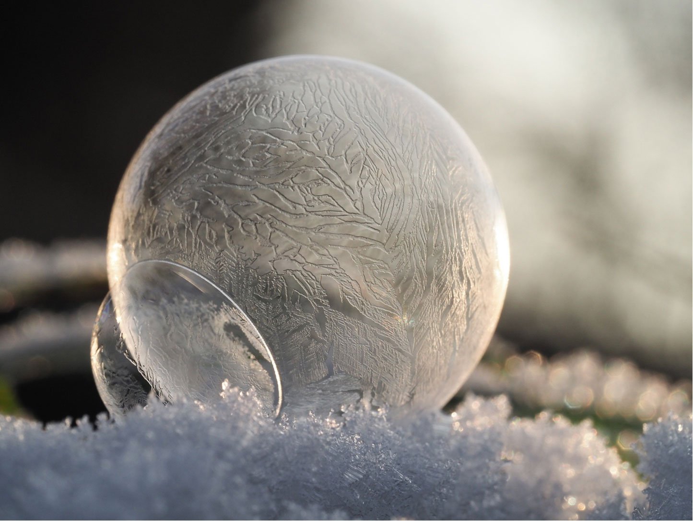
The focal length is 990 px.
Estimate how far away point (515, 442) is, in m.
0.101
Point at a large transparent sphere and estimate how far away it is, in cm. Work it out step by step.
Position in the image: (308, 242)
Endpoints: (108, 236), (507, 248)
Apparent span = √((507 − 108)² + (248 − 236)²) = 399 px
Actual span ≈ 4.5 cm
Distance = focal length × actual span / apparent span = 990 × 4.5 / 399 = 11.2 cm
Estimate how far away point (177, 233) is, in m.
0.112
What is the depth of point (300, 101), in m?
0.115
